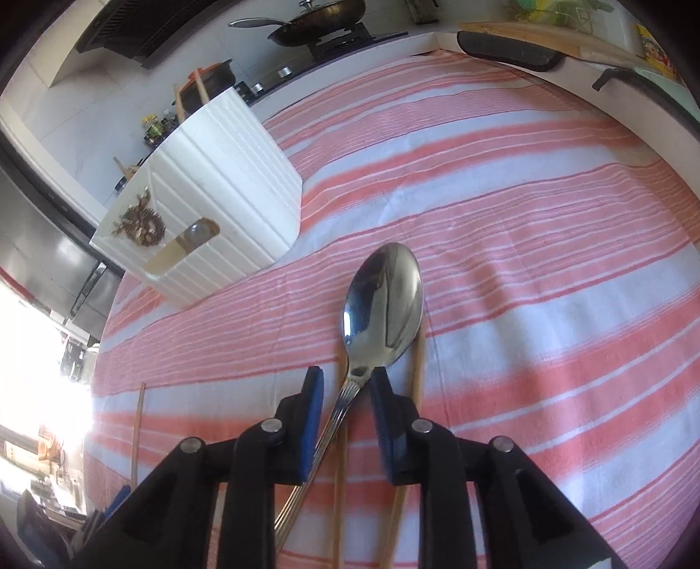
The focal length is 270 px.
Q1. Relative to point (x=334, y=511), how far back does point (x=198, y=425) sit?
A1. 60 mm

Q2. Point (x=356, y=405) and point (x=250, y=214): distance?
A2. 134 mm

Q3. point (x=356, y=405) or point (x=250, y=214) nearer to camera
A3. point (x=356, y=405)

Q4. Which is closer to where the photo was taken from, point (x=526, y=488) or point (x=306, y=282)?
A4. point (x=526, y=488)

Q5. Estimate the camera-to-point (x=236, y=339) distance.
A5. 180 mm

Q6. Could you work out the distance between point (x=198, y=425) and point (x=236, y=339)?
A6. 71 mm

